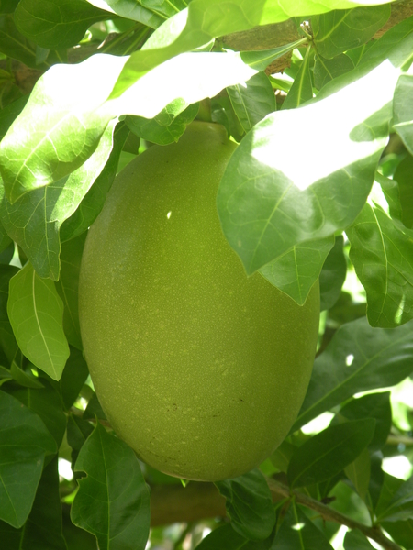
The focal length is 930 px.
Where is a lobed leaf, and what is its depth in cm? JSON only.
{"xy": [311, 186], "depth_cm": 37.8}
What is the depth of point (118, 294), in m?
0.539
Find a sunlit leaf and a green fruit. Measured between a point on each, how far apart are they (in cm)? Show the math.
Sunlit leaf: at (38, 321), depth ≈ 54.5 cm
Green fruit: at (189, 320), depth ≈ 52.0 cm
Gap across the image ≈ 8.9 cm
Depth gap = 54.5 − 52.0 = 2.5 cm
Distance = √(gap across the image² + depth gap²) = √(8.9² + 2.5²) = 9.2 cm
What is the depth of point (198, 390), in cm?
52.5
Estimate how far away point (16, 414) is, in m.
0.585
